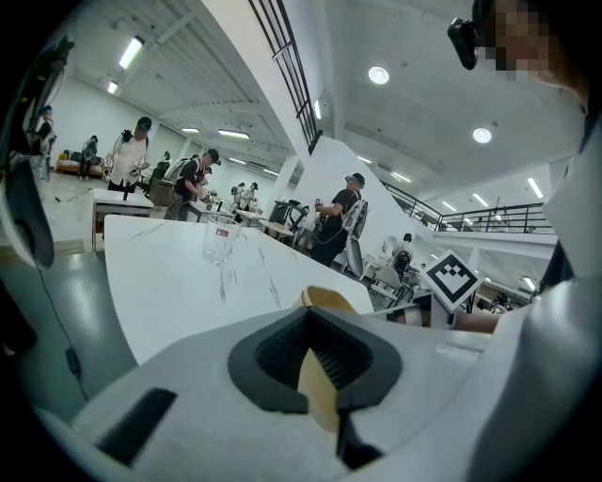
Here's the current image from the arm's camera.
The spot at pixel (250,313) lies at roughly 0.22 metres from the camera.
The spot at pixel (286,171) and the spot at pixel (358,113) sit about 4.33 metres from each other.
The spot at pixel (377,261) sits 3.81 metres from the camera.
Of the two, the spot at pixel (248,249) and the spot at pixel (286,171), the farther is the spot at pixel (286,171).
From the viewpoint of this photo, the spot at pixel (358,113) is 4.33 metres away.
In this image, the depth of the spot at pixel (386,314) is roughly 0.16 metres.
